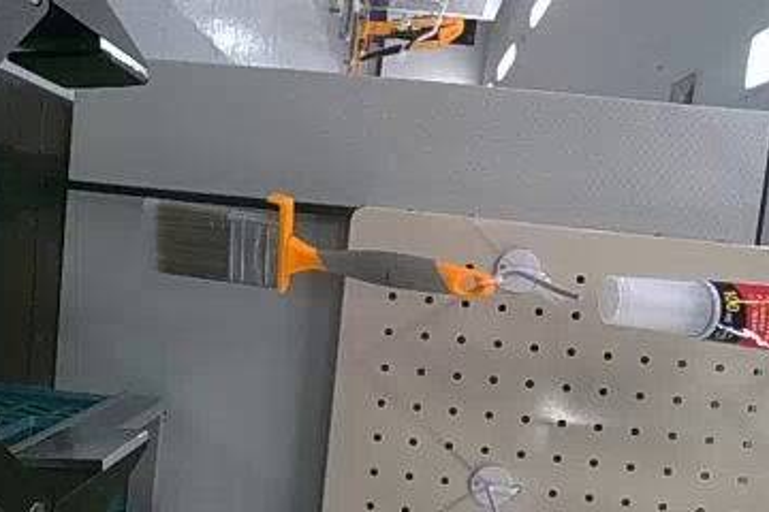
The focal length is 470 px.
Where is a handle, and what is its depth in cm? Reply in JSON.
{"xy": [379, 267], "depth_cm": 30.2}
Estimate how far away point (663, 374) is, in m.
0.36
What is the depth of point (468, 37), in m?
3.27
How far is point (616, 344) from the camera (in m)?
0.36
